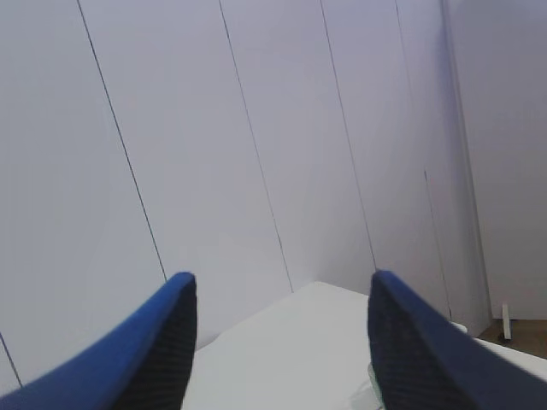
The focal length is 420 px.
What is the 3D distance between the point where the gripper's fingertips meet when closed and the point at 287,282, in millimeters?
1331

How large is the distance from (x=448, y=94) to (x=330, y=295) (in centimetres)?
107.2

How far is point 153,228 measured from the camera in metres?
1.15

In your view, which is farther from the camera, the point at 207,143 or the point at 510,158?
the point at 510,158

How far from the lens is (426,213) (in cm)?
181.7

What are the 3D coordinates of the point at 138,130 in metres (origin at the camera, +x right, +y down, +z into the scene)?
(-0.357, -0.159, 1.112)

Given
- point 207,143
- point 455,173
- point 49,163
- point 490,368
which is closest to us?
point 490,368

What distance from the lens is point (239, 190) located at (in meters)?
1.29

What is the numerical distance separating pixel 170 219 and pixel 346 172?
67.7 centimetres

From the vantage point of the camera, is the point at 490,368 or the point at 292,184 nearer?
the point at 490,368

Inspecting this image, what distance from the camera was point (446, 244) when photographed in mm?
1911

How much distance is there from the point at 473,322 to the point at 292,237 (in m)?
1.23

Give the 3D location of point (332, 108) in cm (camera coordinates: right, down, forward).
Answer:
(20.5, -29.0, 148.0)

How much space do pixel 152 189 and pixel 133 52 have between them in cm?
35.7

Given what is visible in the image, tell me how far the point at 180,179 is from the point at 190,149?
0.09 metres

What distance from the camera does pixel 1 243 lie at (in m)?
0.96

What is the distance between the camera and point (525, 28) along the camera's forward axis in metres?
1.58

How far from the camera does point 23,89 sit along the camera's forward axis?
963 mm

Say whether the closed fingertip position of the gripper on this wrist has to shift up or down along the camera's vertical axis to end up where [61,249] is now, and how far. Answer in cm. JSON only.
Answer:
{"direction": "down", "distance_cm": 11.2}

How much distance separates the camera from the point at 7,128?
95.1cm

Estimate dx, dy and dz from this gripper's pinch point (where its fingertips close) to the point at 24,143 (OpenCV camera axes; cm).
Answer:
(-57.4, -14.0, 85.0)

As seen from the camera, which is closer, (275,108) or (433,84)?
(275,108)

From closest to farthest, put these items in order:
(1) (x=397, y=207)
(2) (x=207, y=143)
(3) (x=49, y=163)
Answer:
(3) (x=49, y=163)
(2) (x=207, y=143)
(1) (x=397, y=207)

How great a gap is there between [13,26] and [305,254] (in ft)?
3.42

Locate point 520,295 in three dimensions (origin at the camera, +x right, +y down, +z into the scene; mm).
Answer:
(1141, 489, 1968)

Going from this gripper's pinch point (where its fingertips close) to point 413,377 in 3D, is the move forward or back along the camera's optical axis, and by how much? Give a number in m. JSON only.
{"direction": "back", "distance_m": 0.035}

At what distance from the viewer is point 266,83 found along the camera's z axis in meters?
1.32
